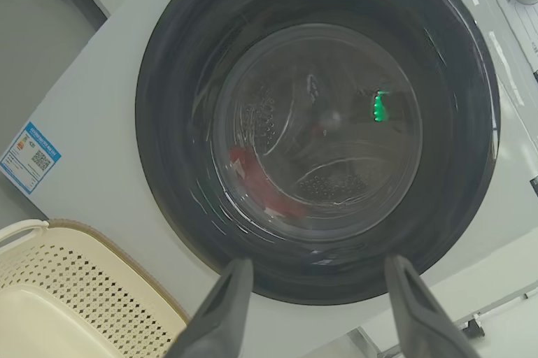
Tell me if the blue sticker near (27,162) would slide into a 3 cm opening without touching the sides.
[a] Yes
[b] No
[b] No

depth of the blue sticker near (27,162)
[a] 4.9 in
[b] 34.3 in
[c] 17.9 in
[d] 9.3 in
[c] 17.9 in

